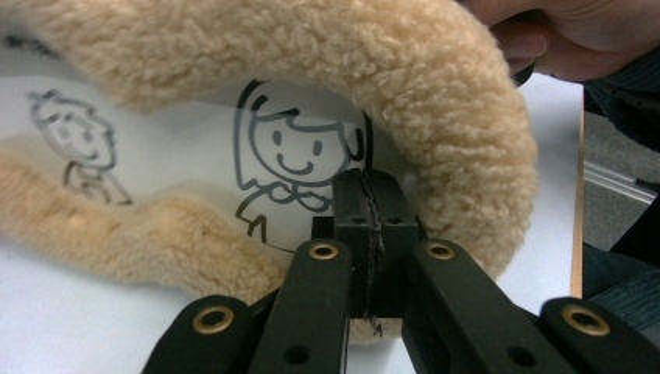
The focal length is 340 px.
Is the point at 369,108 more in the foreground than the point at 78,334? True or false?
true

How far would I have to move to get from the point at 369,108 to the point at 87,320 in a straight line, in millimeters?
147

Say the depth of the point at 444,91. [millimeters]
75

camera to the point at 484,256 distance pls
[millimeters]
88

Is it more than 300 millimetres from the camera to the point at 87,320? True or false?
false

